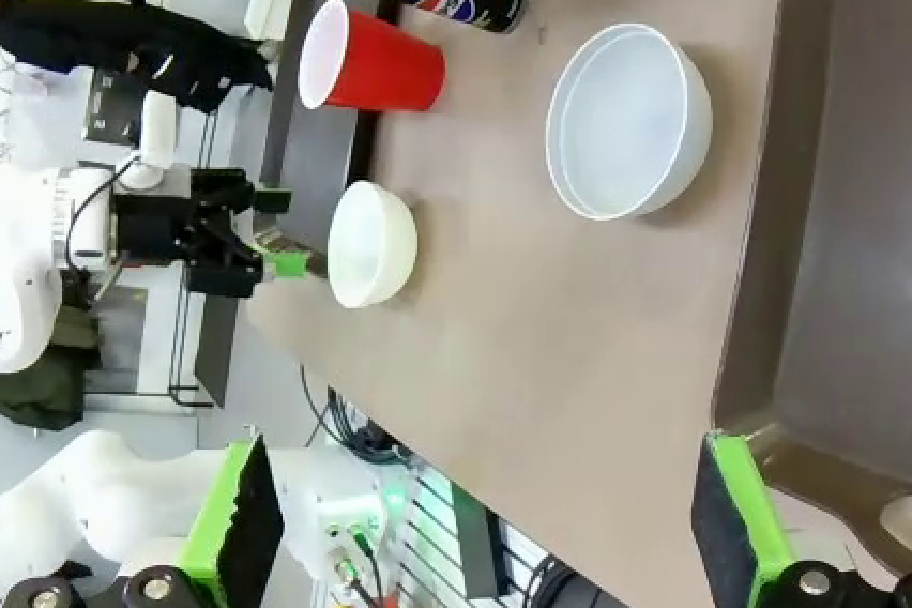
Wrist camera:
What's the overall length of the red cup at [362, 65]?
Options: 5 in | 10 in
5 in
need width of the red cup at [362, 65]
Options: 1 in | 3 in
3 in
